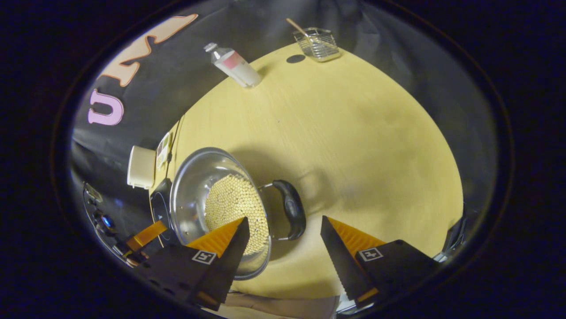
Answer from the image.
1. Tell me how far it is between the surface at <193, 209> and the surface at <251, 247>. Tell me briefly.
~17.7 cm
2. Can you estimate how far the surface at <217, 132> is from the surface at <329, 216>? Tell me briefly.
Best guess: 33.6 cm.
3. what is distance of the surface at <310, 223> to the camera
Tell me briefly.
Roughly 19.9 cm.
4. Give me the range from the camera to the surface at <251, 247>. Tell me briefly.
Maybe 22.0 cm.
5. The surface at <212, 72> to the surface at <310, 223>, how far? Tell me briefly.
Just about 58.0 cm.
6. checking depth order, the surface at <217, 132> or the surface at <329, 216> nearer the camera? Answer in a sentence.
The closer one is the surface at <329, 216>.
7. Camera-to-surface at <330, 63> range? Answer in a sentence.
That's 24.5 cm.
